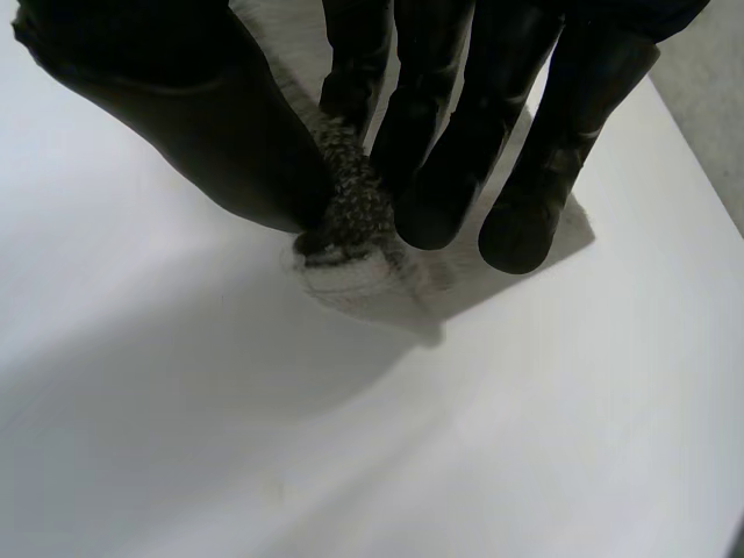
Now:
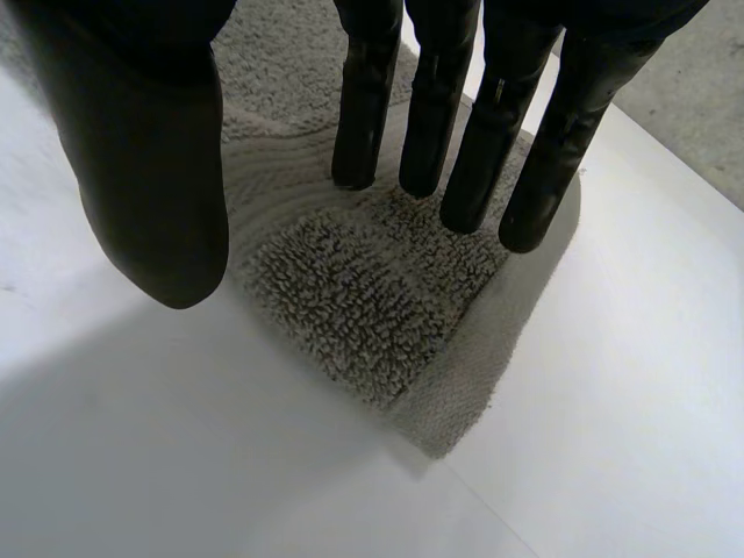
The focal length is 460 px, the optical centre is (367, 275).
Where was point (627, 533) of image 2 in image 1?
[515, 449]
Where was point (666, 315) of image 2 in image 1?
[617, 348]
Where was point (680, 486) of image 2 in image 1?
[562, 442]
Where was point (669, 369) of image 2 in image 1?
[596, 380]
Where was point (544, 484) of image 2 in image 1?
[479, 411]
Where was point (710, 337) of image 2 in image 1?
[644, 371]
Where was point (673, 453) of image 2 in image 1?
[568, 426]
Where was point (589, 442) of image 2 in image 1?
[517, 401]
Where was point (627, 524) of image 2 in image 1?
[517, 446]
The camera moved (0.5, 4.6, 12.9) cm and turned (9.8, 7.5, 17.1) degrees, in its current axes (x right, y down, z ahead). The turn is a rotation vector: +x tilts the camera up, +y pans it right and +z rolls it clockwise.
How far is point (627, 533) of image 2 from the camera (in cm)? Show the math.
In image 1: (515, 449)
Lens distortion: small
With the camera's turn undone = (515, 449) rotated by (-9.8, -7.5, -17.1) degrees = (517, 489)
Disparity in x = 517 - 627 = -110 px
Pixels from centre = 517 - 367 = 150 px
Depth = (focal length * move right - pixels from centre * move ahead) / disparity = (460 * 0.5 - 150 * 12.9) / (-110) = (230 - 1935) / (-110) = -1705 / (-110) = 15.5 cm
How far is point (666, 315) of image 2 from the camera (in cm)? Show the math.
In image 1: (617, 348)
Lens distortion: small
With the camera's turn undone = (617, 348) rotated by (-9.8, -7.5, -17.1) degrees = (571, 356)
Disparity in x = 571 - 666 = -95 px
Pixels from centre = 571 - 367 = 204 px
Depth = (focal length * move right - pixels from centre * move ahead) / disparity = (460 * 0.5 - 204 * 12.9) / (-95) = (230 - 2631.6) / (-95) = -2401.6 / (-95) = 25.3 cm
